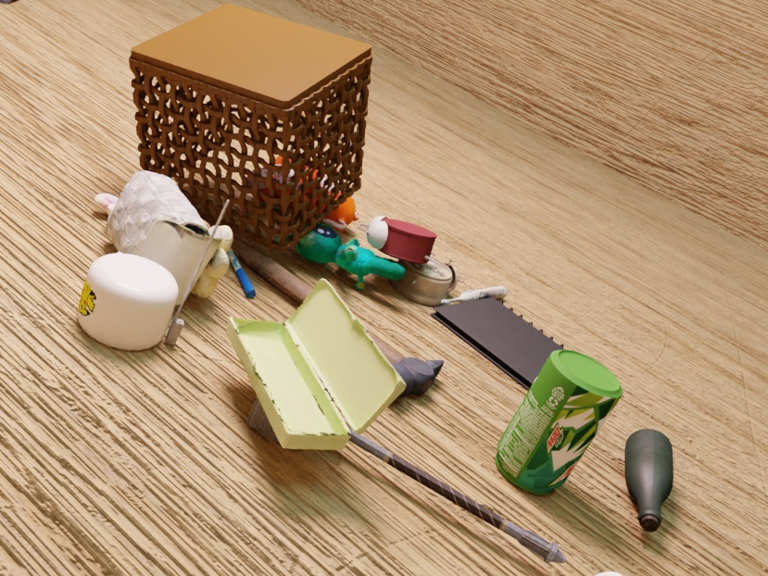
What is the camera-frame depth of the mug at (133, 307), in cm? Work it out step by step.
Edge pixels: (141, 256), (112, 348)
Real size across the view ≈ 10.0 cm
Apparent size = √((141 - 112)² + (348 - 256)²) = 96 px
Focal length ≈ 850 px
Distance = focal length × real size / apparent size = 850 × 10.0 / 96 = 88.5 cm
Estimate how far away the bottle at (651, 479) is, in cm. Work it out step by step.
Edge pixels: (648, 429), (648, 531)
Real size across the view ≈ 11.8 cm
Apparent size = 531 - 429 = 102 px
Distance = focal length × real size / apparent size = 850 × 11.8 / 102 = 98.3 cm
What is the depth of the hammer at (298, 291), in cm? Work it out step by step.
Edge pixels: (232, 249), (438, 374)
Real size across the view ≈ 30.3 cm
Apparent size = √((438 - 232)² + (374 - 249)²) = 241 px
Distance = focal length × real size / apparent size = 850 × 30.3 / 241 = 106.9 cm
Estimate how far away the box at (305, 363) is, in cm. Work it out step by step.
Edge pixels: (300, 304), (361, 434)
Real size across the view ≈ 13.8 cm
Apparent size = √((361 - 300)² + (434 - 304)²) = 144 px
Distance = focal length × real size / apparent size = 850 × 13.8 / 144 = 81.5 cm
